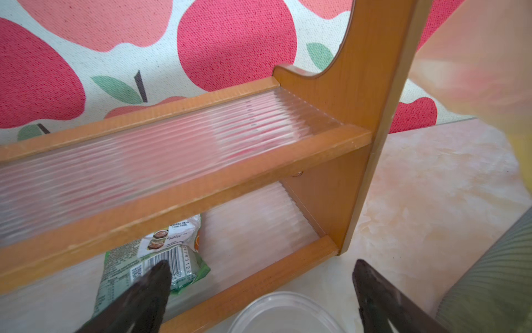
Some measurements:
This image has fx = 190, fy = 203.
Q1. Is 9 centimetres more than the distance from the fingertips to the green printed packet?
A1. no

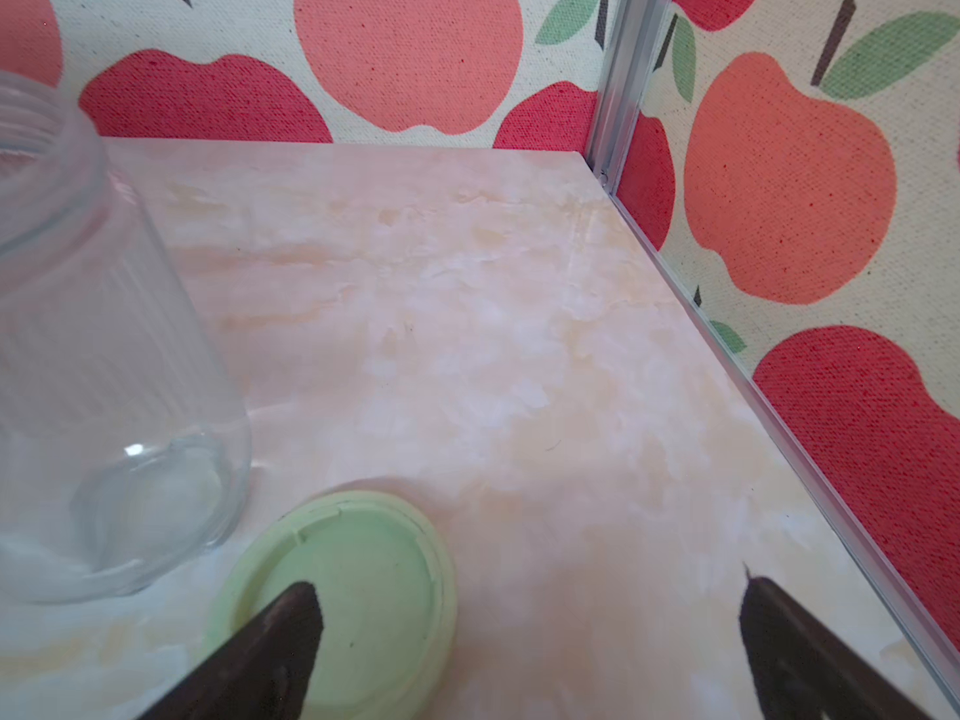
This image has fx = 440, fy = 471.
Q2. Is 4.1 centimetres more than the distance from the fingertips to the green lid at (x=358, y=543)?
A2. no

